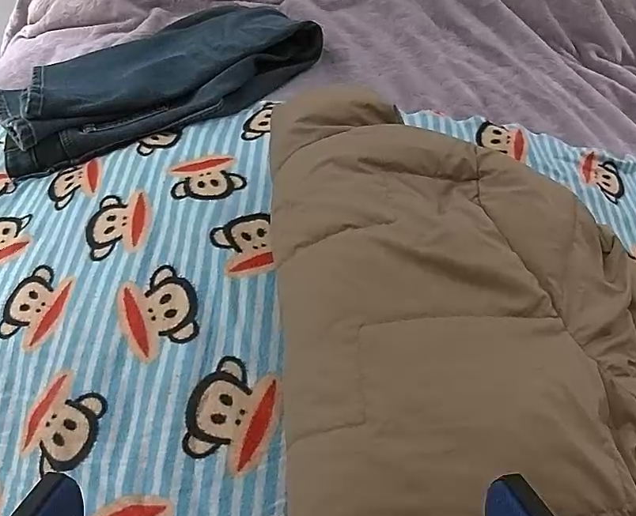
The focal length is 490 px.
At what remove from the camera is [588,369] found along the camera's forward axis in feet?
0.874

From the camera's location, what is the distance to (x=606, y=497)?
217 mm

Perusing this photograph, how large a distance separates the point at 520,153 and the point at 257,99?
340 millimetres

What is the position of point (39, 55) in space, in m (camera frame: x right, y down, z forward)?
(-0.481, -0.386, 0.725)

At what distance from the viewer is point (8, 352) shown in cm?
36.2

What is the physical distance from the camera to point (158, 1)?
2.554 feet

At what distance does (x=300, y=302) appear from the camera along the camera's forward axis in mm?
318

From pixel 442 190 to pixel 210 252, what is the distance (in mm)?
213

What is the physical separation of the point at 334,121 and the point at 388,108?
4.6 cm

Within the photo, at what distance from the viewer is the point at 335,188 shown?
1.135 feet

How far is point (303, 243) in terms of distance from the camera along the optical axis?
1.119ft

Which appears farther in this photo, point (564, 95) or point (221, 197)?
point (564, 95)

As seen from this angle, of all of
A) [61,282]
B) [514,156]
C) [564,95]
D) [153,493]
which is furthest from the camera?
[564,95]

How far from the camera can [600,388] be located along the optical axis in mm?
260

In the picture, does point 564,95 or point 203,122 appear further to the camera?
point 564,95

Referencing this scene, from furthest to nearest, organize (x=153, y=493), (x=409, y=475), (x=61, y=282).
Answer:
(x=61, y=282) > (x=153, y=493) > (x=409, y=475)

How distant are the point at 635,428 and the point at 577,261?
0.398 ft

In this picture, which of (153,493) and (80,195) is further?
(80,195)

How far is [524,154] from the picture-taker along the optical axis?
56.9 centimetres

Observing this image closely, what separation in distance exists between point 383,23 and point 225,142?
1.362ft

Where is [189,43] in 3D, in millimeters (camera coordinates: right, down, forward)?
(-181, -324, 659)

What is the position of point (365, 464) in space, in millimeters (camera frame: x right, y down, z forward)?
(26, 107, 239)

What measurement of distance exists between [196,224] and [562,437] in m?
0.361
